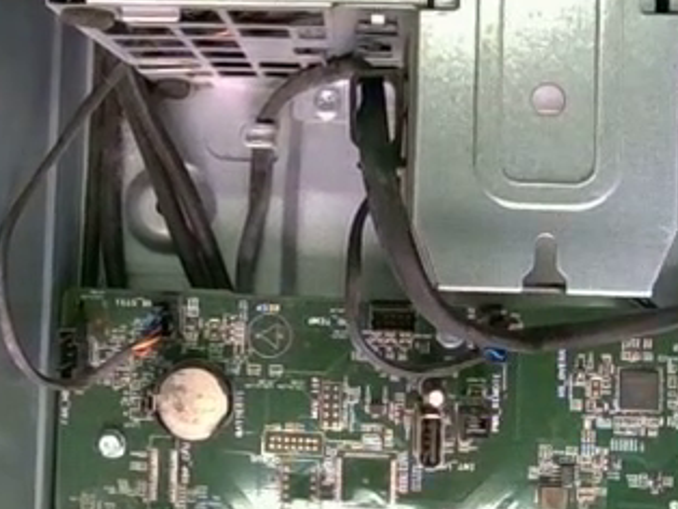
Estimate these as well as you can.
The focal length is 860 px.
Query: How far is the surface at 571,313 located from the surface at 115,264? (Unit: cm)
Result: 13.2 cm
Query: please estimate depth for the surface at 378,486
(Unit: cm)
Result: 24.3 cm
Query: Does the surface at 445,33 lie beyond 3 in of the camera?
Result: Yes
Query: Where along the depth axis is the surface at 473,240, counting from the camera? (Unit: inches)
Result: 6.3 in
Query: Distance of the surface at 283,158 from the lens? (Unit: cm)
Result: 25.5 cm
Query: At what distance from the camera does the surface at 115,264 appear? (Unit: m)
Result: 0.256 m
